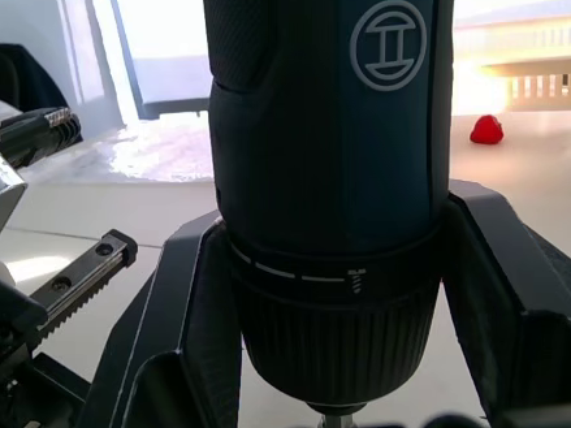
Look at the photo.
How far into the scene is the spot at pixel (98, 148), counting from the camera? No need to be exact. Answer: 0.64 m
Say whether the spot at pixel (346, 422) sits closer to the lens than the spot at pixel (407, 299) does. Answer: No
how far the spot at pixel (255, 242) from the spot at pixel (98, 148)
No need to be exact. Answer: 0.61 m
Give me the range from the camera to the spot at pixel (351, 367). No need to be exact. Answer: 0.09 m
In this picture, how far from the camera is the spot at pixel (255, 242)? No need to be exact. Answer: 0.08 m
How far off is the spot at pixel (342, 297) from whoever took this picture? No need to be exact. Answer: 0.08 m
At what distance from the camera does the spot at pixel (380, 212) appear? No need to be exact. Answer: 0.08 m
